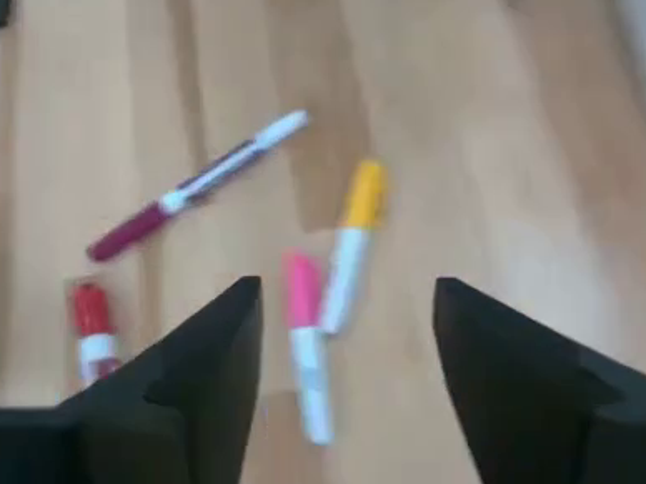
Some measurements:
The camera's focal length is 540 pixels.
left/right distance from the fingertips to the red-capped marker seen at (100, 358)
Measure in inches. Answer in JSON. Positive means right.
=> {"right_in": -4.1}
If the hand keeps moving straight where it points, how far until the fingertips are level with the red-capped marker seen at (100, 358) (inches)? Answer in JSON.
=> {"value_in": 4.7}
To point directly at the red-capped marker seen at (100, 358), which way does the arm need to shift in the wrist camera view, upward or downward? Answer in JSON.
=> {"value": "down"}
